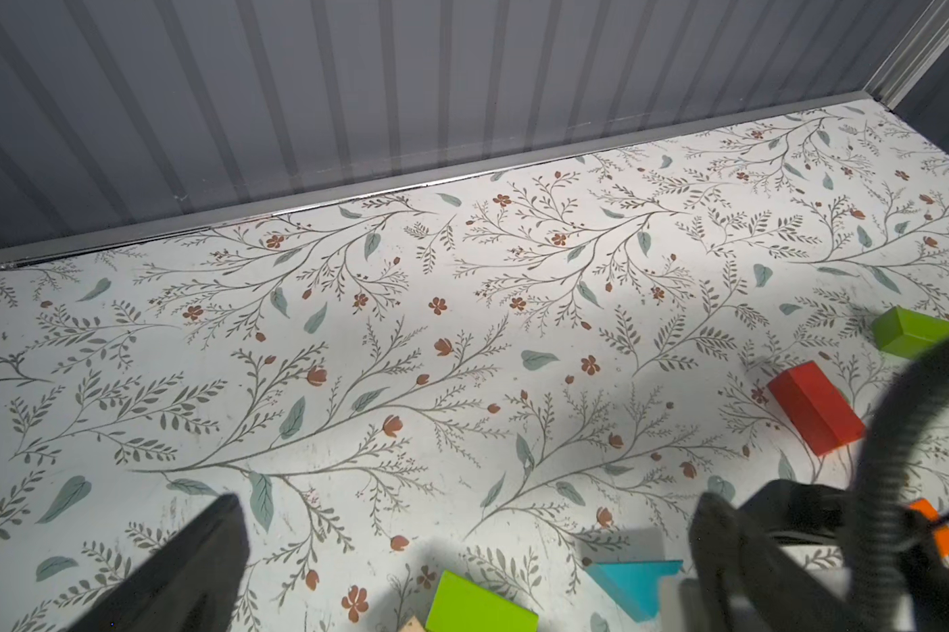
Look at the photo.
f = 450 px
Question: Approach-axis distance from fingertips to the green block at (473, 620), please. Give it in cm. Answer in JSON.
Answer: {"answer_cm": 8.0}

